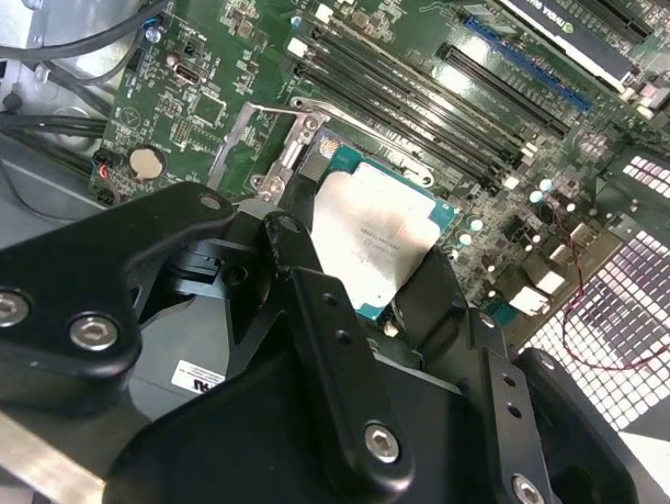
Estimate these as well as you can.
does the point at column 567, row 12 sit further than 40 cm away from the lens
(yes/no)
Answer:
no
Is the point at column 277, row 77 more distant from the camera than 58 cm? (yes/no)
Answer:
no
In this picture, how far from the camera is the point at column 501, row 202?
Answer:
The depth is 29.0 cm.
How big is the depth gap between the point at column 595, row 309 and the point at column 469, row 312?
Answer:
That's about 14.2 cm.
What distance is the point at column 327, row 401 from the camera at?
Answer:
The depth is 6.5 cm.
